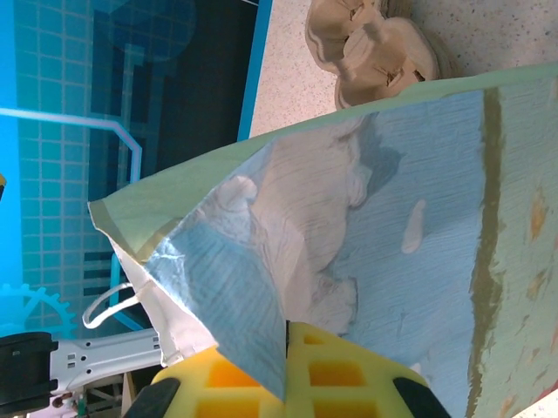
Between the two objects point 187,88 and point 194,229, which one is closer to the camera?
point 194,229

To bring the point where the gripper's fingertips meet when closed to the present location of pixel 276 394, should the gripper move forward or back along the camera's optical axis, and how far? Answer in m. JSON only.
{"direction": "back", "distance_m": 0.035}

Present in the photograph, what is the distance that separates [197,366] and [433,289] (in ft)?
0.369

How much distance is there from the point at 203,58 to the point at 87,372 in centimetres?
59.2

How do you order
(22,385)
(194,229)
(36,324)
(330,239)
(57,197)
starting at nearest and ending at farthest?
(194,229) → (330,239) → (22,385) → (57,197) → (36,324)

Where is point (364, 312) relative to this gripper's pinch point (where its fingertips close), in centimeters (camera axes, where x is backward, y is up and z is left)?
(-4.1, -0.5, -3.2)

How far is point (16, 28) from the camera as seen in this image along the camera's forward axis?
0.543 metres

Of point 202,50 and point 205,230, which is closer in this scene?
point 205,230

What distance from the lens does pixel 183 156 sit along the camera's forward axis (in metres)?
0.750

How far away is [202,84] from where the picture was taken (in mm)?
716

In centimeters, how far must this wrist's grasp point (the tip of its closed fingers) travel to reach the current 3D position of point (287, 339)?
1.6

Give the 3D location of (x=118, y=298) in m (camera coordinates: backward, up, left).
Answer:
(-0.790, -0.200, 0.377)

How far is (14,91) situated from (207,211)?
0.688 m

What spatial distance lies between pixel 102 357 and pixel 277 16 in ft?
2.077

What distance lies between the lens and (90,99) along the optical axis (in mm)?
626

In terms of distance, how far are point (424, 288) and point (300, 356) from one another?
91mm

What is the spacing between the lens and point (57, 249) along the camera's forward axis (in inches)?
27.09

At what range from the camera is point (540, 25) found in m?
0.279

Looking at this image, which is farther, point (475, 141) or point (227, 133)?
point (227, 133)

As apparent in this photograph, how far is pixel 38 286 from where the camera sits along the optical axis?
2.282 ft

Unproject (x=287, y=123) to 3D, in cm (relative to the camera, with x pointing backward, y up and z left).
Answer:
(-60.1, 15.7, -1.2)

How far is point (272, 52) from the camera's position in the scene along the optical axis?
64.6cm

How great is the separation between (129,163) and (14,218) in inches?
9.00

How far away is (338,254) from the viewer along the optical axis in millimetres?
124

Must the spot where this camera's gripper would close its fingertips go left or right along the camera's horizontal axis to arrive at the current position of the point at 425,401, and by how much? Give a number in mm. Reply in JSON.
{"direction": "right", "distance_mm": 23}

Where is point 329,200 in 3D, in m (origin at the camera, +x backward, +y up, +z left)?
(-0.116, 0.004, -0.017)

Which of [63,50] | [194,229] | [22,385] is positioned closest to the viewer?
[194,229]
